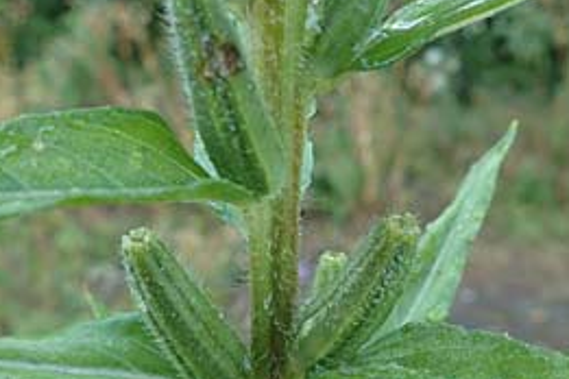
What is the depth value of the lanceolate leaf located at column 450, row 242?
Options: 0.21 meters | 0.09 meters | 0.13 meters
-> 0.21 meters
